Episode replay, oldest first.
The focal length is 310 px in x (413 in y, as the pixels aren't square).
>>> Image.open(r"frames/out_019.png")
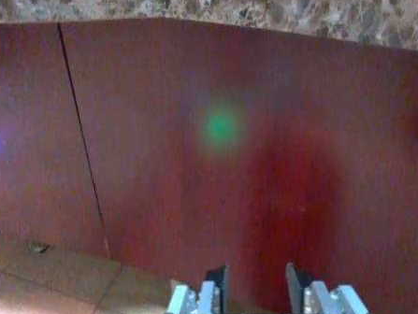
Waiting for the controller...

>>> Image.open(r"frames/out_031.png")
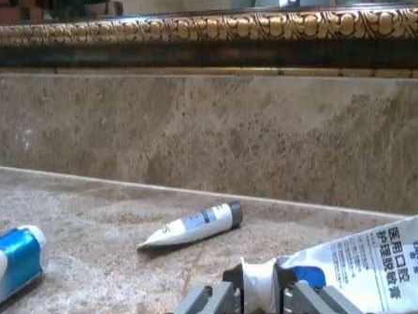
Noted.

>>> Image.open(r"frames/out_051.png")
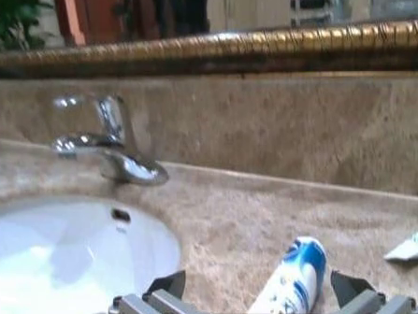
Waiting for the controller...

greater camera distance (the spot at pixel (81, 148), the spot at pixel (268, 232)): spot at pixel (81, 148)
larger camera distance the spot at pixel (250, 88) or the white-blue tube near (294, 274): spot at pixel (250, 88)
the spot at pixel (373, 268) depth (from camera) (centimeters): 29.3
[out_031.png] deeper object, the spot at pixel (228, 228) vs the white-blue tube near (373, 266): spot at pixel (228, 228)
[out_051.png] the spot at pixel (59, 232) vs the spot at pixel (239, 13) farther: spot at pixel (239, 13)
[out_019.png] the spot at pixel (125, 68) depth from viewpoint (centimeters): 47.5
